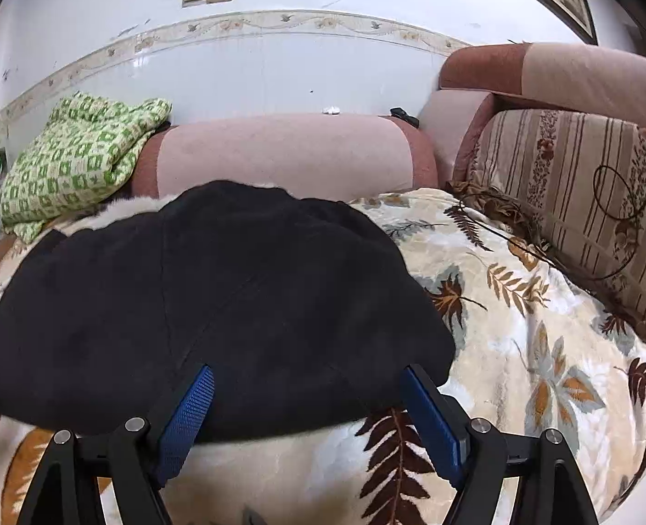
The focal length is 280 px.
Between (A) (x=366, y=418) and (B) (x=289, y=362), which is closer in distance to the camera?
(B) (x=289, y=362)

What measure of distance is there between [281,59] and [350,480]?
100.8 centimetres

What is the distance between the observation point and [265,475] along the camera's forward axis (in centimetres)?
14.2

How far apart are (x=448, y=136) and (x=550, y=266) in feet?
1.626

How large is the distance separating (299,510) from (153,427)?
121 mm

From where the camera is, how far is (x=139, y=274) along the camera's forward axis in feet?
0.554

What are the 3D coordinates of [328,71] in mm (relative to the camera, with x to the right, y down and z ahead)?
(27, -637, 784)

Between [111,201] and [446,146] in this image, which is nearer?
[111,201]

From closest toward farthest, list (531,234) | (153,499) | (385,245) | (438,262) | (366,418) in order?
1. (153,499)
2. (366,418)
3. (385,245)
4. (438,262)
5. (531,234)

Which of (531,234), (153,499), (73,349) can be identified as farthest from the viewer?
(531,234)

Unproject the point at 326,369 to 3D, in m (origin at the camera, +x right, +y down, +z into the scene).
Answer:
(0.003, 0.063, 0.159)

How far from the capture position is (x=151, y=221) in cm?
21.2

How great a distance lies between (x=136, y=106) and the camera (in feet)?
2.066

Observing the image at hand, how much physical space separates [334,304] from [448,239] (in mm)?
342

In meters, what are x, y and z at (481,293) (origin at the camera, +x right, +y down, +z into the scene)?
(0.203, 0.035, 0.319)

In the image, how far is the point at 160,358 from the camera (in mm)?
136

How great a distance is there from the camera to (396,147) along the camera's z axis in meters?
0.680

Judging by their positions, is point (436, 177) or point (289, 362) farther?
point (436, 177)

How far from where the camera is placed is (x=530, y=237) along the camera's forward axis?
0.497 m

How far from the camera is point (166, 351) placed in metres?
0.140

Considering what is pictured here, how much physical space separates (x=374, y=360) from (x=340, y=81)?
92.7 cm

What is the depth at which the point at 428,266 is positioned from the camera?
0.382 metres

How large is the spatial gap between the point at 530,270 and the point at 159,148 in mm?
838
